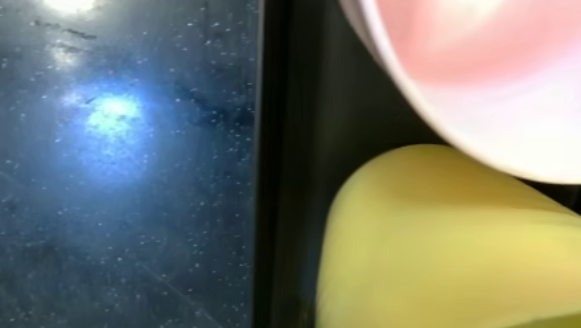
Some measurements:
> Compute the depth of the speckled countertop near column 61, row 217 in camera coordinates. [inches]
5.9 in
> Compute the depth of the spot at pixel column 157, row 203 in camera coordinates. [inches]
5.9 in
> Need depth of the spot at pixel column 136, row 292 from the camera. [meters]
0.161 m
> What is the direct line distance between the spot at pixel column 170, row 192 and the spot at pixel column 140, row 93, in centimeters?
3.4 cm
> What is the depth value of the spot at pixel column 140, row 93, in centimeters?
13.8 cm
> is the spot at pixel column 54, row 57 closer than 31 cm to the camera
Yes
